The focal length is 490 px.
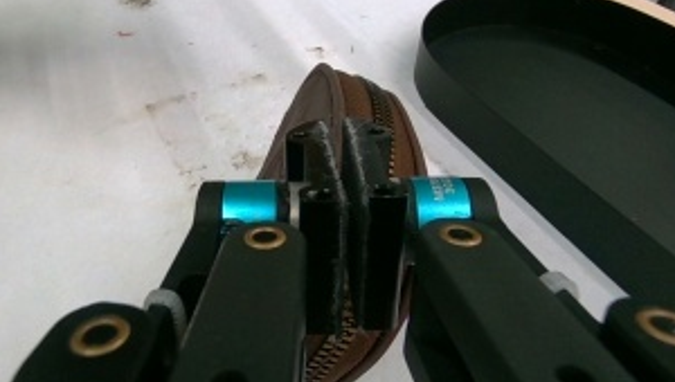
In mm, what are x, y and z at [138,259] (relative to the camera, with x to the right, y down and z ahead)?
(-85, 29, 202)

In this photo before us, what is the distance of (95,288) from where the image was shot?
19.1 centimetres

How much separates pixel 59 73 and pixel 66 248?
146 mm

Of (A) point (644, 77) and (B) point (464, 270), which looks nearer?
(B) point (464, 270)

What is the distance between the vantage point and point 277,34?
0.34 metres

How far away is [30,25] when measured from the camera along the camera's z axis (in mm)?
331

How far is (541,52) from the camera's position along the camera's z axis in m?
0.34

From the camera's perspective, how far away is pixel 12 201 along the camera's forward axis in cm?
21.9

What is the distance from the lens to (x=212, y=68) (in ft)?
1.00

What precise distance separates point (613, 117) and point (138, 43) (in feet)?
0.98

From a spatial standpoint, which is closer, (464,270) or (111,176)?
(464,270)

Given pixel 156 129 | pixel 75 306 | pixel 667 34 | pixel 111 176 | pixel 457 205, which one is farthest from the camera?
pixel 667 34

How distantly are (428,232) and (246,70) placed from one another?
0.25 m

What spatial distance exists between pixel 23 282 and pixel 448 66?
10.44 inches

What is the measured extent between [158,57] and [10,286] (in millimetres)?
178

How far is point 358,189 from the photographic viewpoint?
9.2 cm

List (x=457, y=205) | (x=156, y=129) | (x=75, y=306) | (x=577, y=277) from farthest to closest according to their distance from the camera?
1. (x=156, y=129)
2. (x=577, y=277)
3. (x=75, y=306)
4. (x=457, y=205)

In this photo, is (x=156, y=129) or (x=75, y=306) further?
(x=156, y=129)

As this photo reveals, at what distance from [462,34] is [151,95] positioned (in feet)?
0.69

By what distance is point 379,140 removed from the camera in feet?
0.34

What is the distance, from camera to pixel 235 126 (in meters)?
0.27

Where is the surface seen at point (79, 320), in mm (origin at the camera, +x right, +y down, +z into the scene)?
(-32, 16, 58)

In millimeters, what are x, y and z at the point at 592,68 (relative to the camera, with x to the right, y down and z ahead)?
(164, -79, 329)
